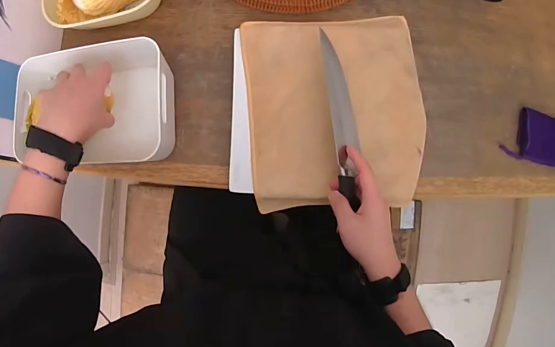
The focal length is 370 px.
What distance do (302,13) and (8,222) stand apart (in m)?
0.51

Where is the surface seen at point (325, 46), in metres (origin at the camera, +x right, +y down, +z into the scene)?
(0.070, -0.168, 0.481)

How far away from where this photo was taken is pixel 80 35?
1.811ft

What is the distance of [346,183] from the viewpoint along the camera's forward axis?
0.48m

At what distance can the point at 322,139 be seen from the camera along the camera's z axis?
0.53 metres

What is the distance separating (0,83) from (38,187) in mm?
233

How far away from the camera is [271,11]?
539 mm

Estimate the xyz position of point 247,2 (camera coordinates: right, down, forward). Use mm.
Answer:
(-38, -267, 539)

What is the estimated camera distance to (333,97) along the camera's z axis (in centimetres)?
48.6

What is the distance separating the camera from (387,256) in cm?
43.1

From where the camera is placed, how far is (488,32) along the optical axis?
1.795ft

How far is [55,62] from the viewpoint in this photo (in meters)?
0.48

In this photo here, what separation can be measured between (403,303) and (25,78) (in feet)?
2.05

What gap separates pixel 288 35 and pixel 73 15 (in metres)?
0.36

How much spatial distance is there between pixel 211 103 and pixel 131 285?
0.96 m

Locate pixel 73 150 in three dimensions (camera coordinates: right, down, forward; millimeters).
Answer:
(-213, -22, 347)

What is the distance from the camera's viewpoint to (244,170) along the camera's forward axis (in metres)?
0.52
